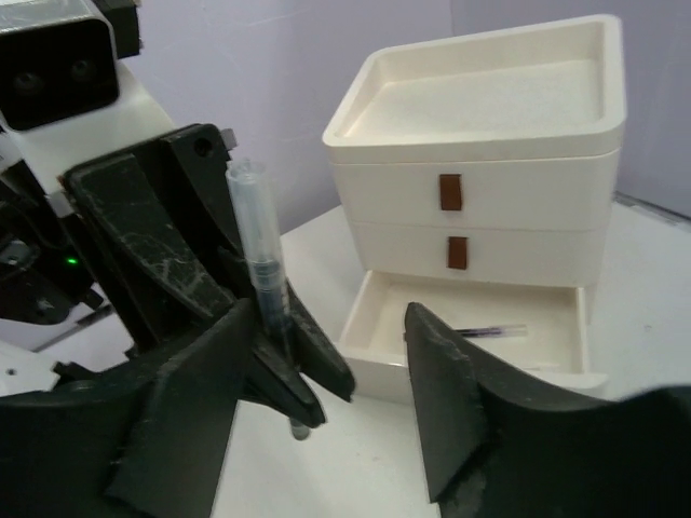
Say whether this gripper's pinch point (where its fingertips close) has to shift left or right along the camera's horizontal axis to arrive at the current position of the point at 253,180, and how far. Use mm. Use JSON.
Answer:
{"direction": "left", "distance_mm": 18}

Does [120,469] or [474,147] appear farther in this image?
[474,147]

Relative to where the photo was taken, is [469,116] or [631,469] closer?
[631,469]

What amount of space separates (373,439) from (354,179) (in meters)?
0.28

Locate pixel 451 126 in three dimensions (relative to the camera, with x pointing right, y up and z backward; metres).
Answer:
(0.104, 0.136, -0.414)

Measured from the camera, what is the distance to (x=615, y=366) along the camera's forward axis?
1.441 feet

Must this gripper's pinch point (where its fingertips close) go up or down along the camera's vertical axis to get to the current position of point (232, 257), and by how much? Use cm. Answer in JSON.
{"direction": "up", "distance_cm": 2.0}

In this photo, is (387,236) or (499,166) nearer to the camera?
(499,166)

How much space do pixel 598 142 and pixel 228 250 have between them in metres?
0.31

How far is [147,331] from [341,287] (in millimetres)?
459

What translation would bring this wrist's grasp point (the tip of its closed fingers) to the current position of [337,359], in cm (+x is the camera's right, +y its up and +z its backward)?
(0.3, -1.8, -0.7)

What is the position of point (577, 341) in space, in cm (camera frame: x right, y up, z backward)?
(22.9, -7.6, -41.6)

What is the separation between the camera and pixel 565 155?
13.67 inches

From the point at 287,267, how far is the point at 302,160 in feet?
0.69

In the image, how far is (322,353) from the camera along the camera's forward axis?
6.11 inches

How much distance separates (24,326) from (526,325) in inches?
30.27

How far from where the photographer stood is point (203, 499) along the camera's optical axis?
0.321 ft

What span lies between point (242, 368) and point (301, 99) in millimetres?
671

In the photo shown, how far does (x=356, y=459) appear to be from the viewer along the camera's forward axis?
0.44m

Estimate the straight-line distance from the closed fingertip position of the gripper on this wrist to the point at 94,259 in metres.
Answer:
0.10

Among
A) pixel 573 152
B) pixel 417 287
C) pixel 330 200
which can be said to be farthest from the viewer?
pixel 330 200

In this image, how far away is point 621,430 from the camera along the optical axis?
0.04m

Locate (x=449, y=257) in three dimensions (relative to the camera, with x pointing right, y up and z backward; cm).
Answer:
(11.2, 0.9, -45.6)

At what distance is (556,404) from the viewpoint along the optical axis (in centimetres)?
6.2

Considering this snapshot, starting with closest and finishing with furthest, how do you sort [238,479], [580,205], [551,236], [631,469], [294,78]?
[631,469] < [580,205] < [551,236] < [238,479] < [294,78]

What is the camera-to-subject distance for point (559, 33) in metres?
0.44

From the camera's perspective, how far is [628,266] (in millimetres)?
530
